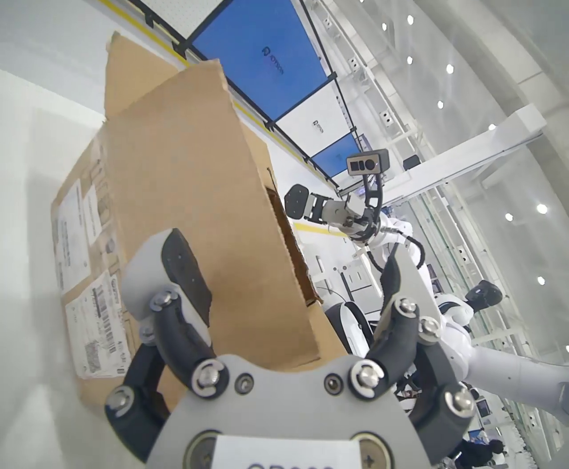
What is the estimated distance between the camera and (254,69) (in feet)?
7.474

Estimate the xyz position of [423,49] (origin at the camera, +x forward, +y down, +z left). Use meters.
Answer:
(4.607, -4.350, -3.121)

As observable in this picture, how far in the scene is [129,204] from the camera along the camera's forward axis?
15.8cm

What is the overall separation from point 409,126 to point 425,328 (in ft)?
22.628

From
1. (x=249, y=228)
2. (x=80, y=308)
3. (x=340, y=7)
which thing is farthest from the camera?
(x=340, y=7)

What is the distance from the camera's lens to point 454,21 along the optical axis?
3548mm

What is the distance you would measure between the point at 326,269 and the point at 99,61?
108.04 inches

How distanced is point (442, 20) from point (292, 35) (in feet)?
13.759

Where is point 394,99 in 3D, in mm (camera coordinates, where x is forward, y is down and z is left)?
(5565, -3667, -2833)

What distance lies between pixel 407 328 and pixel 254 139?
0.426m

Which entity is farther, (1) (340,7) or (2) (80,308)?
(1) (340,7)

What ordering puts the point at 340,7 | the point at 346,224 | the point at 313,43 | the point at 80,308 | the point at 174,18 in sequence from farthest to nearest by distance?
1. the point at 340,7
2. the point at 313,43
3. the point at 174,18
4. the point at 346,224
5. the point at 80,308

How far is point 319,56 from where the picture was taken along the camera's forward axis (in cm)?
236.1

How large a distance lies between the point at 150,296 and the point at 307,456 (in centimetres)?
7.2

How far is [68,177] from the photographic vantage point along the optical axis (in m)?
0.214

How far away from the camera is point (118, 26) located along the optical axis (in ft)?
4.191

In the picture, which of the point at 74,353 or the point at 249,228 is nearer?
the point at 249,228

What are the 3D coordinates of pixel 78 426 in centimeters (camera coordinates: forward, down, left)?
(19.1, 19.7, 21.6)

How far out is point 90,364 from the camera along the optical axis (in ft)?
0.571

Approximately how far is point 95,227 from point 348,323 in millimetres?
1926

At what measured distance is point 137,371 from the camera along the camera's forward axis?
0.071 metres

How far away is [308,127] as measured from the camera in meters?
3.428
